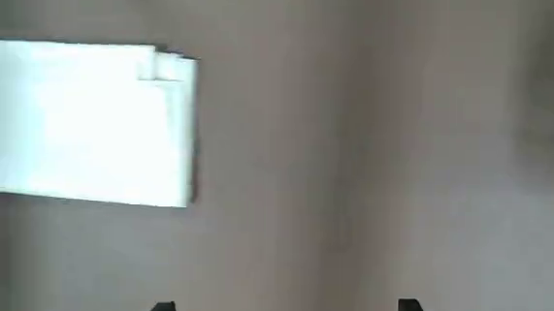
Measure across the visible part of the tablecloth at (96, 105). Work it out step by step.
True span ~ 26.2 cm
Endpoints: (93, 200), (99, 44)
Span in pixels = sqrt((99 - 93)**2 + (200 - 44)**2) = 156 px
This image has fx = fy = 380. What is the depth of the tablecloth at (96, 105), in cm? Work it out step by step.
Distance = focal length * true span / span in pixels = 380 * 26.2 / 156 = 63.8 cm
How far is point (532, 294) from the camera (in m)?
0.619
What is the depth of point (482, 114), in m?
0.593
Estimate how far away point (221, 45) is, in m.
0.606
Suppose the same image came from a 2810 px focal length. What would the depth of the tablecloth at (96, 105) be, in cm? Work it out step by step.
Distance = focal length * true span / span in pixels = 2810 * 26.2 / 156 = 471.9 cm
